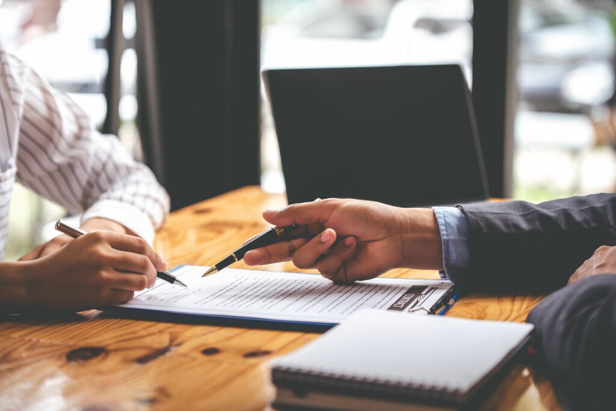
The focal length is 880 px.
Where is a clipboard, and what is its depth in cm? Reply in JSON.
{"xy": [271, 319], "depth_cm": 75.9}
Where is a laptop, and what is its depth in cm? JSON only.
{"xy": [377, 134], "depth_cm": 117.8}
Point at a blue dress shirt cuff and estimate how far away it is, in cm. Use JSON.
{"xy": [453, 243], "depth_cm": 87.9}
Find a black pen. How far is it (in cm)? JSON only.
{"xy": [80, 232], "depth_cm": 85.4}
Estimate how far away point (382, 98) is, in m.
1.197
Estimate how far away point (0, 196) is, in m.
1.064
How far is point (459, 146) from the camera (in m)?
1.225
